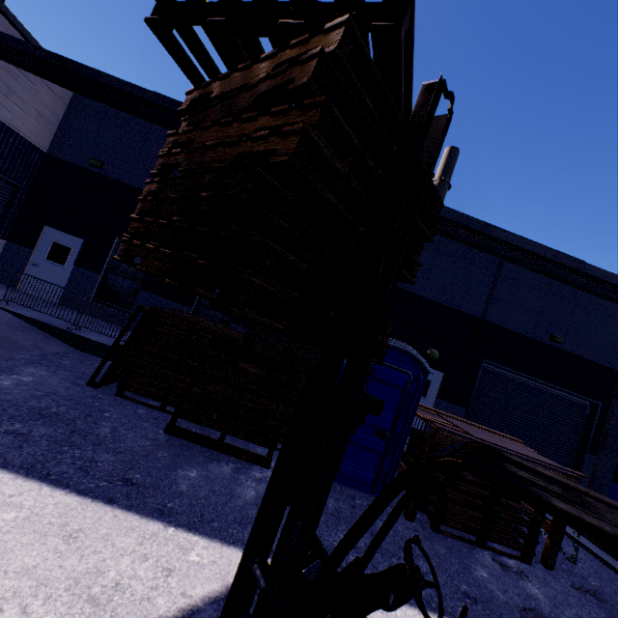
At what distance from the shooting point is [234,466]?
204 inches

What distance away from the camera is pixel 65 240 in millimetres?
11289

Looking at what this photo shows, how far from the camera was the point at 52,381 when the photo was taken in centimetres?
583

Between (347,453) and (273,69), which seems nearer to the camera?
(273,69)

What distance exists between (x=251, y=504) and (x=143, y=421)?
2621 millimetres

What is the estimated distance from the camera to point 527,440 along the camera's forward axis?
12.2m

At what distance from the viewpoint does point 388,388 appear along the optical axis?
19.9 ft

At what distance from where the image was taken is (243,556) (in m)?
1.98

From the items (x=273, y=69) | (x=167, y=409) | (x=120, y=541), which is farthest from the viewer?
(x=167, y=409)

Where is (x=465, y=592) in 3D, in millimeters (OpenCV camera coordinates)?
(2107, 3805, 4148)

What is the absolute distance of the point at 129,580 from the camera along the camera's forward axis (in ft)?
8.73

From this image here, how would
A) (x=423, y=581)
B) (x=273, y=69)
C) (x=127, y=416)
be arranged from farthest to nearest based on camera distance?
(x=127, y=416), (x=273, y=69), (x=423, y=581)

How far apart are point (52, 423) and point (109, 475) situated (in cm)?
147

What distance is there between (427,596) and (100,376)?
284 inches

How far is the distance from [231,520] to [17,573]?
2035mm

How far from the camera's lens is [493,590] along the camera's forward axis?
4414 millimetres

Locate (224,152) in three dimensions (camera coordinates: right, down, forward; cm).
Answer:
(-58, -108, 213)

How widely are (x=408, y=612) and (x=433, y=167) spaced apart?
4.62m

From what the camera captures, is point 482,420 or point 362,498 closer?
point 362,498

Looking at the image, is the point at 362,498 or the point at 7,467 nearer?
the point at 7,467

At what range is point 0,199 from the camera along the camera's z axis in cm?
1055

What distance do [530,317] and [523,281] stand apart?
143 cm

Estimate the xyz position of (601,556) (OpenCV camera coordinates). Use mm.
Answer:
(6547, 5551, 6926)
